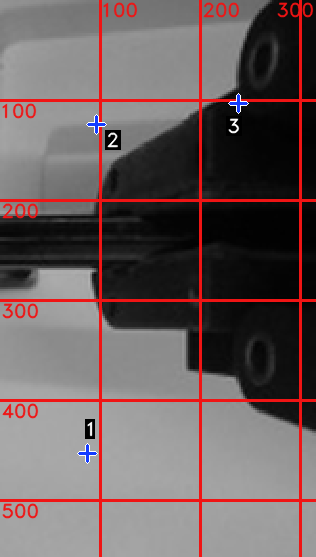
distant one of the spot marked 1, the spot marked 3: The spot marked 1
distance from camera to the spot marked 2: 16.0 cm
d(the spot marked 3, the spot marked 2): 8.7 cm
